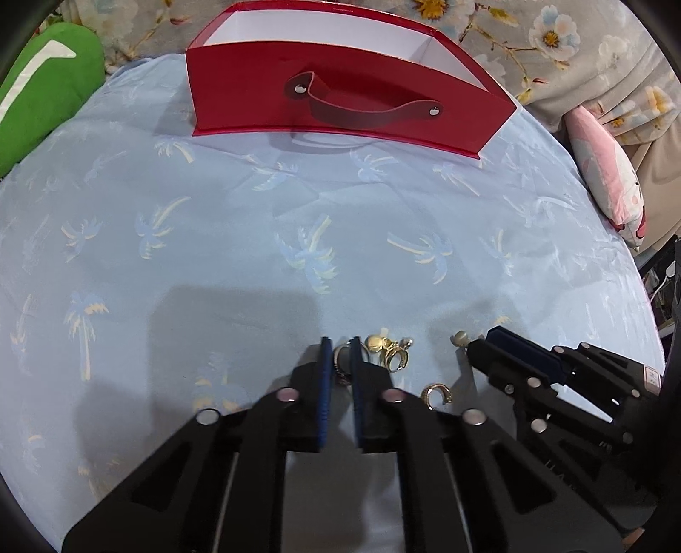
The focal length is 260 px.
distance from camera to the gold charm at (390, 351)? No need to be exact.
135 mm

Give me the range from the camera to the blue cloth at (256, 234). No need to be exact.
153 mm

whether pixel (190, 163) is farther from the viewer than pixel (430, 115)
no

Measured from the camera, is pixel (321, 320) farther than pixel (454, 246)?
no

